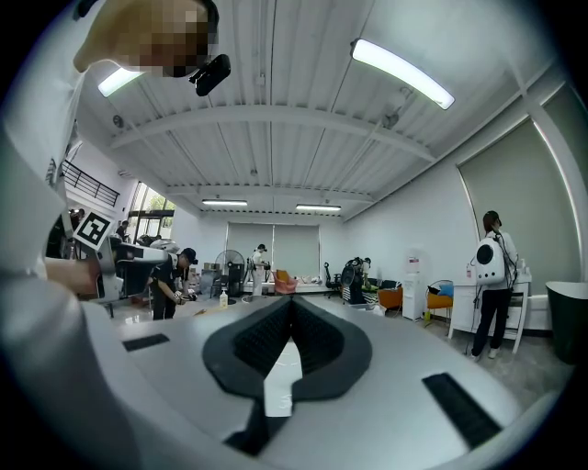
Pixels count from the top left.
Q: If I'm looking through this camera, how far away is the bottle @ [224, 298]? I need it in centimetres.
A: 168.9 cm
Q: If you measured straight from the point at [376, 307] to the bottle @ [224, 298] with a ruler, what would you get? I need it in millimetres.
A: 2585 mm
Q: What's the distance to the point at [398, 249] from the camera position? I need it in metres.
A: 2.646 m
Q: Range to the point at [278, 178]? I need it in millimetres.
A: 2806 mm
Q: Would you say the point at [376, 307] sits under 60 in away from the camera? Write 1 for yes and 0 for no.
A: 0
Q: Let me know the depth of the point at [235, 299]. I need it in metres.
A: 3.412 m
